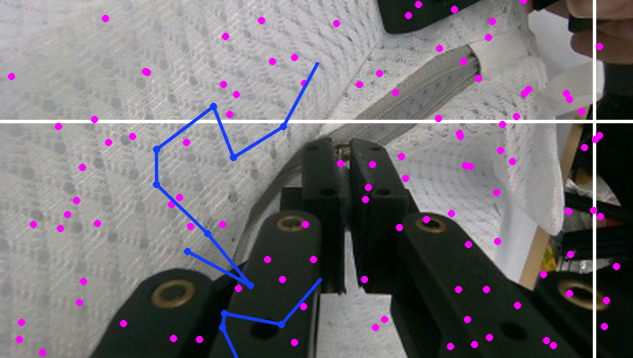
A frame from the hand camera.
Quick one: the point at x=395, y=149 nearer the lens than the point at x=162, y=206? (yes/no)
no

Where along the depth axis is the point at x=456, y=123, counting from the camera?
~13.4 cm

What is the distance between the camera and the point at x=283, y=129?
~12.1 cm

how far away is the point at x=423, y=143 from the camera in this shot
~13.6 cm

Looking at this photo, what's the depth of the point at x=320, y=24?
~13.7 cm

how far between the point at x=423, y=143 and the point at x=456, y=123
~1.4 cm

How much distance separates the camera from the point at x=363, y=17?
~14.3 cm

